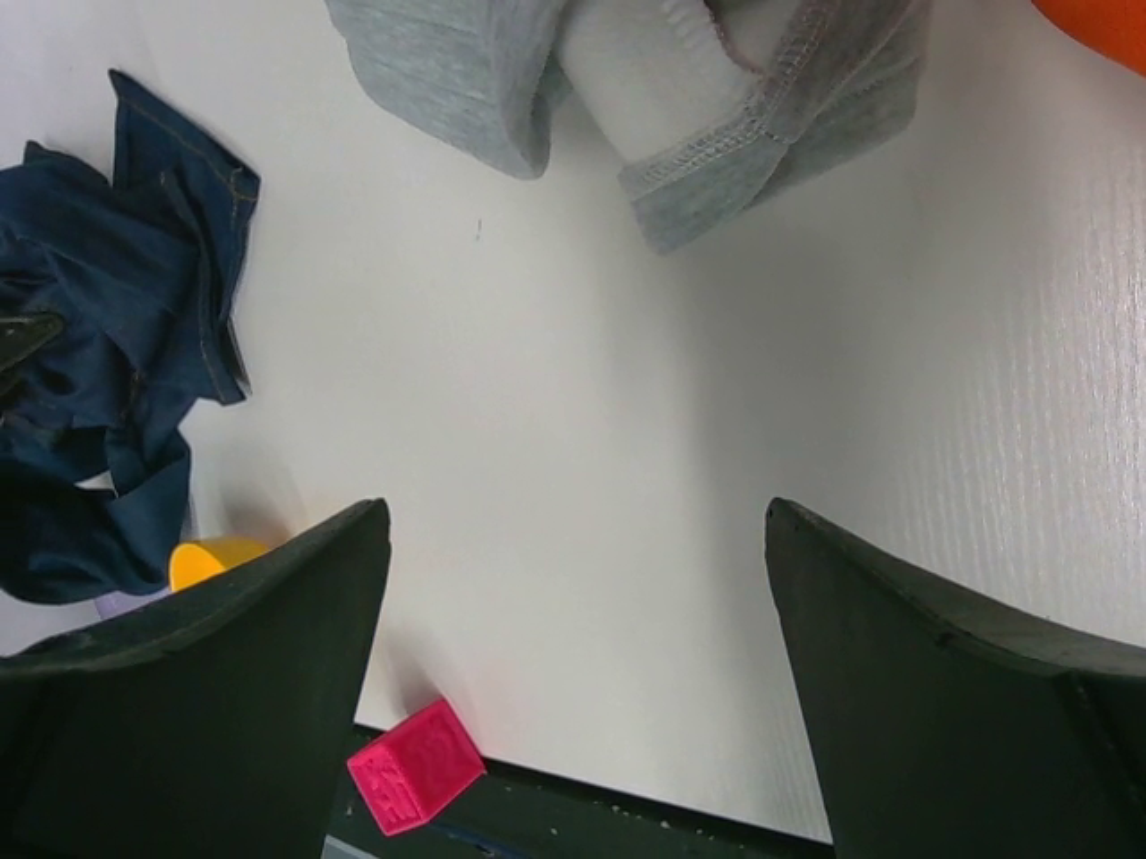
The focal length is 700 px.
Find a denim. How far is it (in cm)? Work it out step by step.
Position in the image: (108, 396)
Edge pixels: (130, 77), (130, 593)
Size in pixels = 593 - 77 = 516 px
Physical size ≈ 39.8 cm
Depth = focal length * physical size / size in pixels = 700 * 39.8 / 516 = 54.0 cm
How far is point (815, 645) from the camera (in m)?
0.12
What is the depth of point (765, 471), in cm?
28.8
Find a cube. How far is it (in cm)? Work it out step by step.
Position in the image: (414, 768)
Edge pixels: (365, 803), (470, 737)
Size in pixels = sqrt((470 - 365)^2 + (803 - 737)^2) = 124 px
Physical size ≈ 7.9 cm
Depth = focal length * physical size / size in pixels = 700 * 7.9 / 124 = 44.6 cm
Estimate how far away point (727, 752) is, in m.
0.34
